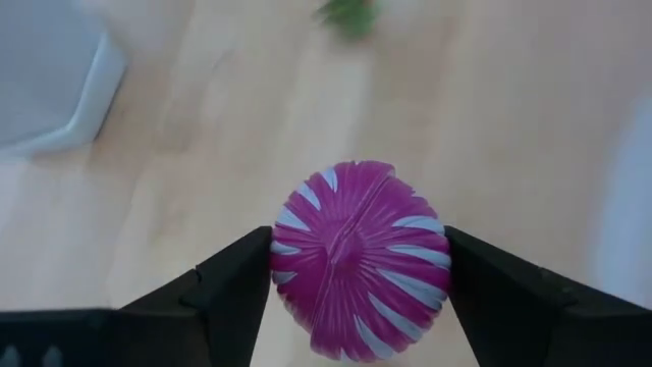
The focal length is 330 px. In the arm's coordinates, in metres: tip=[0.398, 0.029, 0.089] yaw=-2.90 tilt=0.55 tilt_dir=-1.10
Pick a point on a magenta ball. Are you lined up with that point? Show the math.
Magenta ball: at (361, 253)
Spot straight below the gripper: (359, 244)
Gap right in the picture ≈ 0.001 m
Gap up in the picture ≈ -0.002 m
Picture right, in the arm's axes = (cos(yaw), sin(yaw)) = (cos(-2.90), sin(-2.90)) = (-0.971, -0.239)
Picture up, in the arm's axes = (-sin(yaw), cos(yaw)) = (0.239, -0.971)
Move = gap right × picture right + gap up × picture up = 0.001 × (-0.971, -0.239) + (-0.002) × (0.239, -0.971) = (-0.001, 0.002) m
Goal = tip + move = (0.398, 0.029) + (-0.001, 0.002) = (0.397, 0.031) m
Length of the move = √((-0.001)² + 0.002²) = 0.002 m
Lined up (within 0.02 m)? 0.002 < 0.02, so yes
